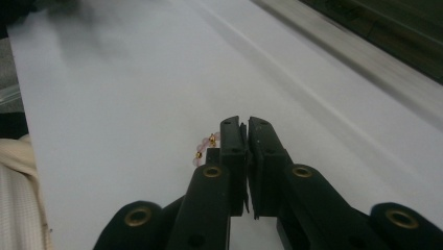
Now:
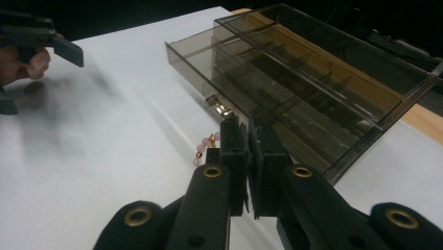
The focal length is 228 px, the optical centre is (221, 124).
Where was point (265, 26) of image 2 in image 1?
out of view
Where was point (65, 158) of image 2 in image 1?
[107, 60]
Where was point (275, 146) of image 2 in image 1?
on the gripper
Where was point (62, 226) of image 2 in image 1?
[112, 124]
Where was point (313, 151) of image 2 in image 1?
[432, 33]
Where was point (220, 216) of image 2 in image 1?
on the gripper
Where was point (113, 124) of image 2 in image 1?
[157, 26]
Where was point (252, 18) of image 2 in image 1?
out of view
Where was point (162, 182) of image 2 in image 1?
[223, 82]
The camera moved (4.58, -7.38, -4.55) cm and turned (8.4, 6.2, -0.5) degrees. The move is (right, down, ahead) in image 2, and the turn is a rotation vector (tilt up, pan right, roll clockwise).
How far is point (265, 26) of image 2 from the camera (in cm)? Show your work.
Match in image 1: out of view, so can't triangulate
Depth ≈ 35.3 cm
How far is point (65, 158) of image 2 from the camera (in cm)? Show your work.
Match in image 1: (107, 60)
Lens distortion: small
With the camera's turn undone = (107, 60) rotated by (-8.4, -6.2, 0.5) degrees = (79, 91)
Disparity in y = 91 - 158 = -67 px
Pixels from centre = 91 - 124 = -33 px
Depth = (focal length * move down - pixels from centre * move ahead) / disparity = (228 * (-7.38) - (-33) * (-4.55)) / (-67) = (-1682.64 - 150.15) / (-67) = -1832.79 / (-67) = 27.4 cm
